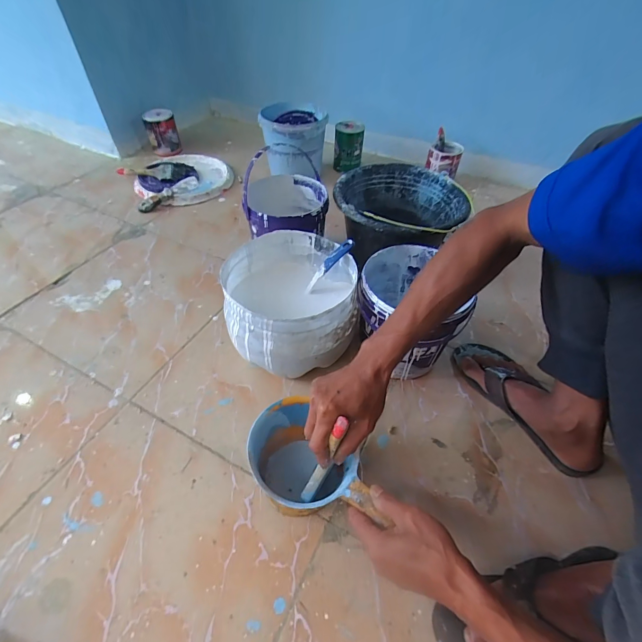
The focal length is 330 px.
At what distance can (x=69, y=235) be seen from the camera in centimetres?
90.1

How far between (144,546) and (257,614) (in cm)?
17.5

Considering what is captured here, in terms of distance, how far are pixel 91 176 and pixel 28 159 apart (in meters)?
0.333

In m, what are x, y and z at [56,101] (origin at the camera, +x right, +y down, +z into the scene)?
(-0.932, -0.770, 1.177)

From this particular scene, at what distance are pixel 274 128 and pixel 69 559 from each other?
1030mm

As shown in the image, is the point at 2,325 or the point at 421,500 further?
the point at 2,325

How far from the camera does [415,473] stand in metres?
0.528

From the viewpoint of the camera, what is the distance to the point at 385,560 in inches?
13.20

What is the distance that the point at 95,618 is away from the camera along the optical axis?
1.336ft

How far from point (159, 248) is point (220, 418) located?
51.0 centimetres

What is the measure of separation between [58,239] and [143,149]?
54.2 cm

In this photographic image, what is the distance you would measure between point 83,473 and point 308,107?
102.6 centimetres

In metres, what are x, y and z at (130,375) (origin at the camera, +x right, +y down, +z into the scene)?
(-0.357, 0.102, 0.629)

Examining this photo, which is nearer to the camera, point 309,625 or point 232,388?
point 309,625

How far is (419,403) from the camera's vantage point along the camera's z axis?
2.006 feet

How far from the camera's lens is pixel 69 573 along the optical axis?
1.430 ft

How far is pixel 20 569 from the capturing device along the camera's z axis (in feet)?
1.427

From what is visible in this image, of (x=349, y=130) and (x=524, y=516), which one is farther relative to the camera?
(x=349, y=130)

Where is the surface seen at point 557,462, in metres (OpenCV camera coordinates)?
(0.376, 0.225, 0.533)

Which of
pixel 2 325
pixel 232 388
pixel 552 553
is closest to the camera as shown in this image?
pixel 552 553

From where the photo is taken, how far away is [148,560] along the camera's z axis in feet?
1.457

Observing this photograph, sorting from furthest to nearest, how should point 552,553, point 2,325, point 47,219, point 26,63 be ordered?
point 26,63 → point 47,219 → point 2,325 → point 552,553

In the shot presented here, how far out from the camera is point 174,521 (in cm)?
47.5
